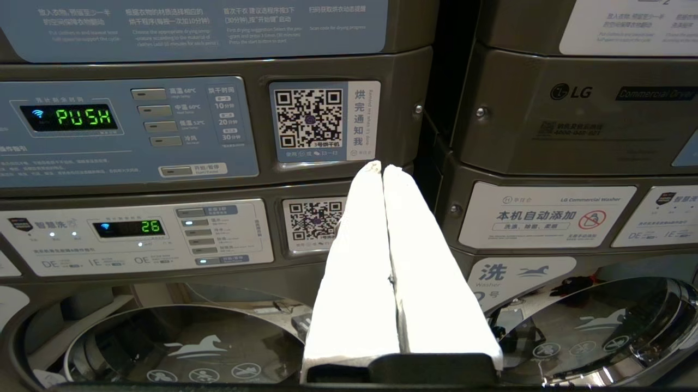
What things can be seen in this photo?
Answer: Stacked commercial washers and dryers with control panels, digital displays, QR codes and labels, plus a gripper with white fingers.
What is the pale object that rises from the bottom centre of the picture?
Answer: The gripper's pair of white fingers
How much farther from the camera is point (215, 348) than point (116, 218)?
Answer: About 217 mm further away.
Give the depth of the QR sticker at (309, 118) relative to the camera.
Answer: Around 338 mm.
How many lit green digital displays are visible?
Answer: Two
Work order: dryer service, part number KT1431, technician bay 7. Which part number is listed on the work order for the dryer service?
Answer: The part number listed is KT1431.
